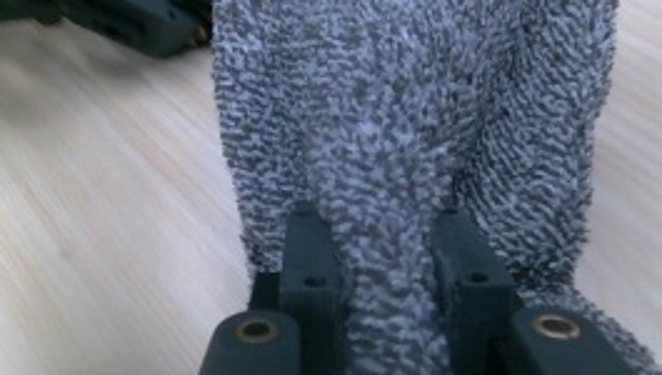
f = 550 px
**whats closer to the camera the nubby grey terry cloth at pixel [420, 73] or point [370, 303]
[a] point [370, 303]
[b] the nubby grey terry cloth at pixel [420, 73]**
a

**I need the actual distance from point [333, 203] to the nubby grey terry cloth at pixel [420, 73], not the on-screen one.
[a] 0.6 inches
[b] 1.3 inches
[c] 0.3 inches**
b

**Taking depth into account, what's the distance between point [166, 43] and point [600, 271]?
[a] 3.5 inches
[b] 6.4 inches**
b

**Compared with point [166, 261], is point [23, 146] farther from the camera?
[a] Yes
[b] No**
a

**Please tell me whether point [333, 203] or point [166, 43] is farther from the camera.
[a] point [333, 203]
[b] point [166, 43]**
b

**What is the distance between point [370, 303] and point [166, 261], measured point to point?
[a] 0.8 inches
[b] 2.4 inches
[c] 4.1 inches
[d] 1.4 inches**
c

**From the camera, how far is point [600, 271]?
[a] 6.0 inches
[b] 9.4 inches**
a

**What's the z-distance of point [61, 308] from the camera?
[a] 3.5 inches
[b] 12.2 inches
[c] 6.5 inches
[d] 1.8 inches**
c

